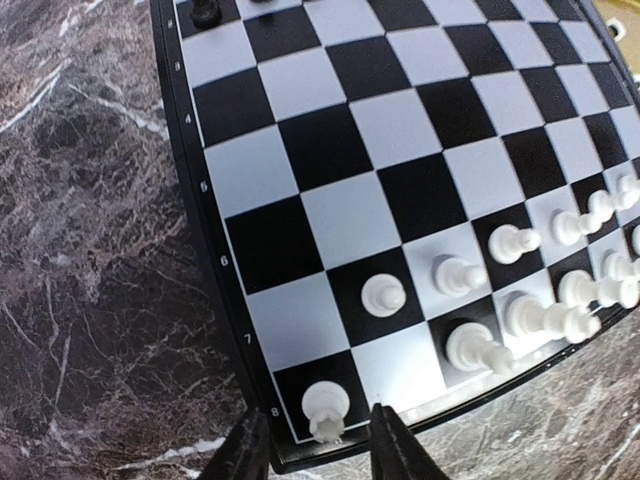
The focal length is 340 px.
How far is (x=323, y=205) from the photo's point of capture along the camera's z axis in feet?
0.435

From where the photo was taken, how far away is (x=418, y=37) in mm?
141

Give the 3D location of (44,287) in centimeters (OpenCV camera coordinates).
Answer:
(-14.5, 2.5, 14.6)

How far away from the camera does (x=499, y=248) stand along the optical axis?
4.88 inches

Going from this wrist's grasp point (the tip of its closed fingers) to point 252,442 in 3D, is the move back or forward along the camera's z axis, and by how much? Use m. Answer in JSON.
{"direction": "back", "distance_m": 0.020}

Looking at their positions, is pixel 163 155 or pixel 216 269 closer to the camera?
pixel 216 269

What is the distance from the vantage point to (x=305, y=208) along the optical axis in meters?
0.133

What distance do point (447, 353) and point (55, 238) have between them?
19.8cm

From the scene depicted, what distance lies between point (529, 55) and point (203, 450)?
26.2 centimetres

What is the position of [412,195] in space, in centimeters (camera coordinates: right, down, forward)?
(4.0, -1.8, 13.3)

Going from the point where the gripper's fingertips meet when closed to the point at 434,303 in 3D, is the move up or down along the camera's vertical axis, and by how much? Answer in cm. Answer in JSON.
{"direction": "up", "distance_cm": 3.0}

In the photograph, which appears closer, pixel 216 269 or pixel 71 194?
pixel 216 269

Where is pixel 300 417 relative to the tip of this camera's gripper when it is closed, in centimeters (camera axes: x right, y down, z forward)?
(-0.7, 1.6, 3.1)

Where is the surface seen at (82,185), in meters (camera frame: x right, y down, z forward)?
(-0.121, -0.029, 0.152)

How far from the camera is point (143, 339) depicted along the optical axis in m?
0.144

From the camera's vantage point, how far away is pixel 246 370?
12.6 centimetres

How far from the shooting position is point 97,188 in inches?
5.98

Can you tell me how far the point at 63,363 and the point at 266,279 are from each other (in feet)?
0.414

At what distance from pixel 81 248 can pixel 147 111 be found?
0.078 m

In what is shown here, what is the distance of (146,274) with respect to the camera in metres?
0.147

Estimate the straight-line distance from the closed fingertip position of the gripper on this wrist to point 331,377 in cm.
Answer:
3.3

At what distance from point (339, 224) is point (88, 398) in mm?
155

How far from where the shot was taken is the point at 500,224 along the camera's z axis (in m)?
0.131

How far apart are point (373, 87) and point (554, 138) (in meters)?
0.095
